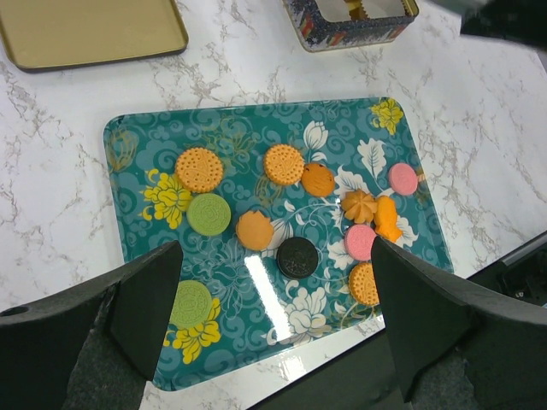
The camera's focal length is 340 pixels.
Does a forward translation of 61 millimeters leave the gripper's fingertips short of the point level with the orange flower cookie located at 363,290? True or false?
=> True.
is the gripper right of the black cookie located at 297,252? True or false?
=> False.
Please say which way the orange flower cookie located at 363,290 must be moved horizontally for it to be centred in this photo.
=> Left.
Would 200 millimeters of travel straight ahead put the fingertips further forward than the black cookie located at 297,252? True or false?
=> True.
